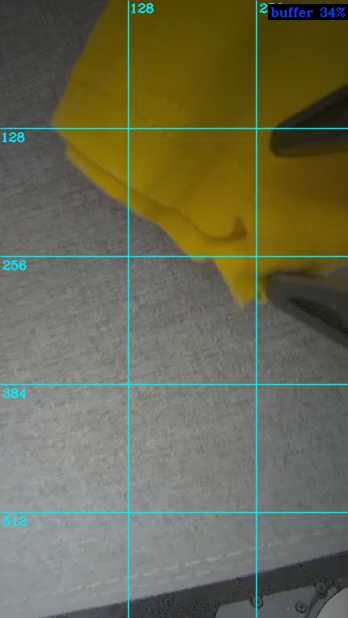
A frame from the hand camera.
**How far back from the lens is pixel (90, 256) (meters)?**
0.129

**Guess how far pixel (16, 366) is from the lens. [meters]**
0.138

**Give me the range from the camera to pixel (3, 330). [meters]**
0.135

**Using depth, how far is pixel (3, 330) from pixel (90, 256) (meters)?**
0.029

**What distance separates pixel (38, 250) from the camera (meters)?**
0.130

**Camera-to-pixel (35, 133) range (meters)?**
0.125

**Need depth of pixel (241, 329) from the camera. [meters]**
0.130

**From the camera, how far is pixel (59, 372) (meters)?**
0.139

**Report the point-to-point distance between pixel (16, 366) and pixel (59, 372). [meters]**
0.011

